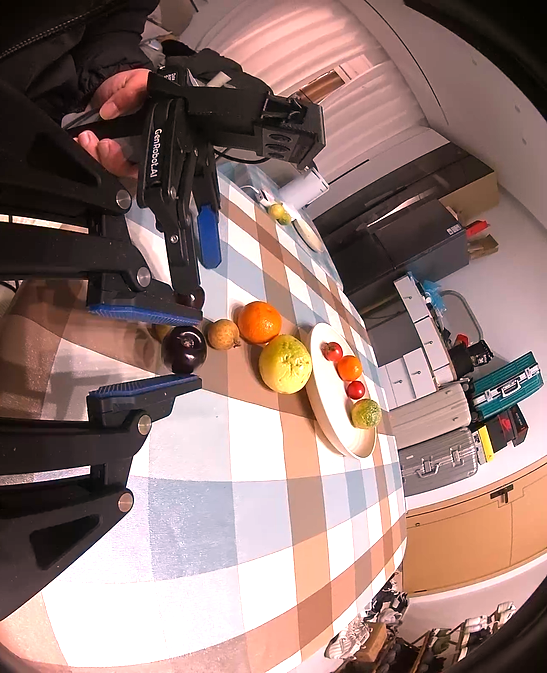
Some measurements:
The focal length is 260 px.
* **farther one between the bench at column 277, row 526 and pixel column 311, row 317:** Pixel column 311, row 317.
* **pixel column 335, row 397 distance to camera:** 345 mm.
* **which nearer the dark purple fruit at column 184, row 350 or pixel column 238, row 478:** The dark purple fruit at column 184, row 350.
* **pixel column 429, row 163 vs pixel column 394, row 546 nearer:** Pixel column 394, row 546.
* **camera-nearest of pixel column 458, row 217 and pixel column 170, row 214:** Pixel column 170, row 214.
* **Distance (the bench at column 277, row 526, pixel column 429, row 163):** 3400 mm.
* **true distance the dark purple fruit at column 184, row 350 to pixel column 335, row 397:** 278 mm.
